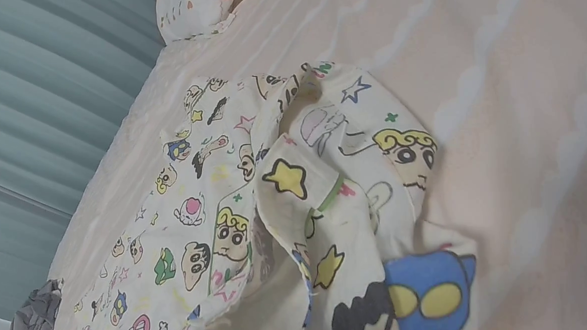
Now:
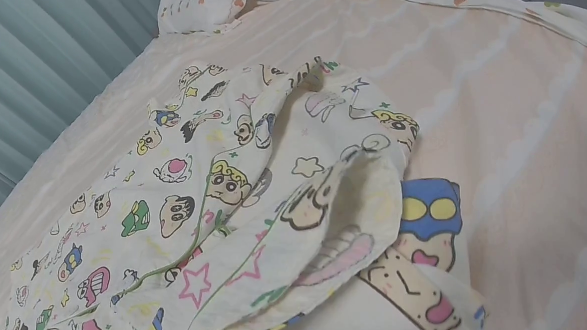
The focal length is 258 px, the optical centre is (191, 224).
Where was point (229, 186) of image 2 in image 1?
[235, 239]
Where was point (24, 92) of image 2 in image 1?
[57, 131]
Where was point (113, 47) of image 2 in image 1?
[128, 66]
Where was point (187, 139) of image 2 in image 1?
[198, 174]
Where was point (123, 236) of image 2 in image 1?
[156, 284]
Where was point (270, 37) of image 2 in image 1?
[265, 30]
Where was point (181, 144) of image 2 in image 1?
[194, 180]
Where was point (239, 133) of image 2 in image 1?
[243, 166]
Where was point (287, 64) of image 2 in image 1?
[283, 66]
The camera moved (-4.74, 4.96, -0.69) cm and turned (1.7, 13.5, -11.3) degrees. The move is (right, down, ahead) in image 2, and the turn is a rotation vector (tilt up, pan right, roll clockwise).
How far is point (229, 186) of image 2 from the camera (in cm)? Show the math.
In image 1: (235, 239)
Lens distortion: small
Without the rotation = (235, 239) rotated by (-1.7, -13.5, 11.3) degrees = (170, 249)
Disparity in y = 249 - 186 = 63 px
Pixels from centre = 249 - 224 = 25 px
Depth = (focal length × move down - pixels from centre × move ahead) / disparity = (258 × 4.96 - 25 × (-0.69)) / 63 = (1279.68 - (-17.25)) / 63 = 1296.93 / 63 = 20.6 cm
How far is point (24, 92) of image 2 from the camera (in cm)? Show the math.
In image 1: (57, 131)
Lens distortion: too large to triangulate
Depth by eye ≈ 125.2 cm
